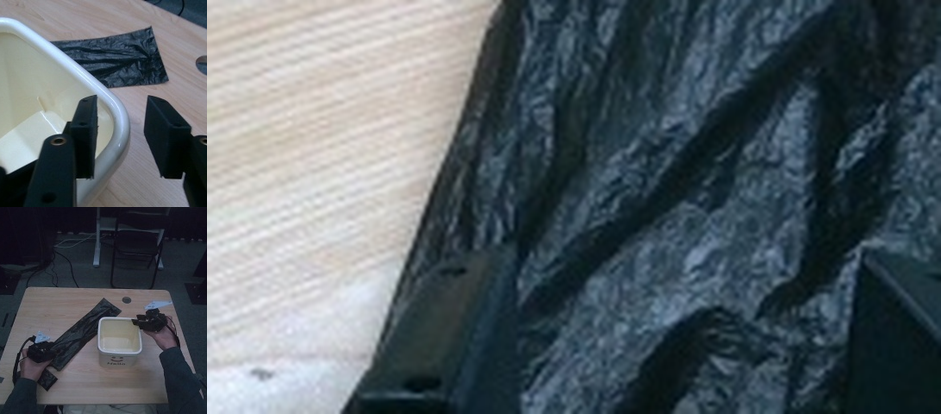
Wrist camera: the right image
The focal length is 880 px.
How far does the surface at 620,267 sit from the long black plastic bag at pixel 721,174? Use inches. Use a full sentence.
The estimated distance from the surface at 620,267 to the long black plastic bag at pixel 721,174 is 1.0 inches.
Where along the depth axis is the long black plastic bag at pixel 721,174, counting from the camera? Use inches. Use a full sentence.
In this image, the depth of the long black plastic bag at pixel 721,174 is roughly 6.3 inches.
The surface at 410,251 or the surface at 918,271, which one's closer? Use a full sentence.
The nearer to the camera, of the surface at 918,271 and the surface at 410,251, is the surface at 918,271.
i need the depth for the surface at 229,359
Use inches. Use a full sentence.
The surface at 229,359 has a depth from the camera of 5.8 inches.
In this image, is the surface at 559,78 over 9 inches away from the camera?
no
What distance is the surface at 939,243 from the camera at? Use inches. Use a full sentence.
In this image, the depth of the surface at 939,243 is roughly 5.7 inches.
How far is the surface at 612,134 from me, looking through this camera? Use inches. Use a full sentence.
In camera coordinates, the surface at 612,134 has a depth of 6.5 inches.
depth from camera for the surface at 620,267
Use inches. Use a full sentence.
The range from the camera to the surface at 620,267 is 5.9 inches.
